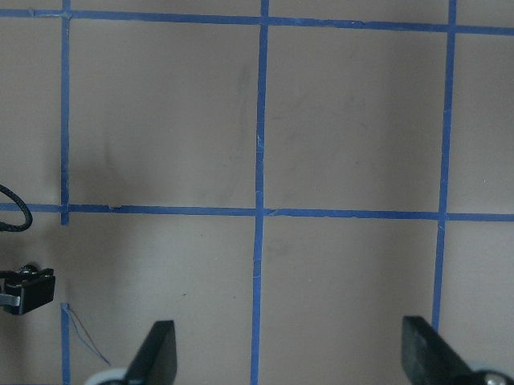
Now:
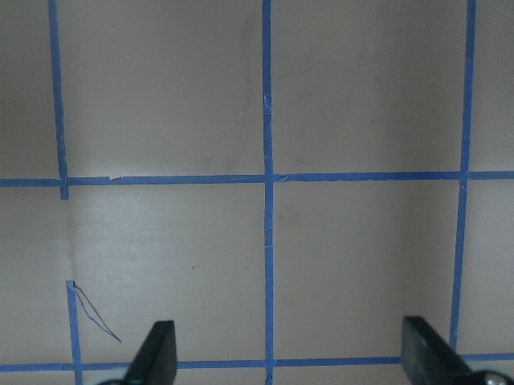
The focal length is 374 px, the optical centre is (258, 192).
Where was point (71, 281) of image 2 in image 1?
[66, 304]
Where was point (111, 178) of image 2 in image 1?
[110, 206]
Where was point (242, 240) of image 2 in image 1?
[231, 270]
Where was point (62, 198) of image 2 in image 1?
[62, 223]
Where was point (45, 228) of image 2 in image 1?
[44, 252]
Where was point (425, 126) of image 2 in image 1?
[406, 169]
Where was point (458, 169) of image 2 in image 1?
[436, 210]
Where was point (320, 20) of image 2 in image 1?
[311, 69]
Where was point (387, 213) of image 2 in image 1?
[370, 249]
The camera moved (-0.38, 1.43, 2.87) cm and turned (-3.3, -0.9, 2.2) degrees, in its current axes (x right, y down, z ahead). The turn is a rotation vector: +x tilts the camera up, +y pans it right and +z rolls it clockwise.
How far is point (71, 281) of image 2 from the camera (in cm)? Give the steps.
Match in image 1: (66, 304)
Lens distortion: small
Corrected for the turn = (66, 304) rotated by (3.3, 0.9, -2.2) degrees = (80, 287)
Shift in x = 80 − 71 = 9 px, too small to triangulate
Depth ≈ 46.3 cm
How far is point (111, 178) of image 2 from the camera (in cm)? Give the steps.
Match in image 1: (110, 206)
Lens distortion: small
Corrected for the turn = (110, 206) rotated by (3.3, 0.9, -2.2) degrees = (117, 190)
Shift in y = 190 − 178 = 12 px
Pixels from centre = 190 − 192 = -2 px
Depth = (focal length × move down − pixels from centre × move ahead) ÷ shift = (374 × 1.43 − (-2) × 2.87) ÷ 12 = (534.82 − (-5.74)) ÷ 12 = 540.56 ÷ 12 = 45.0 cm
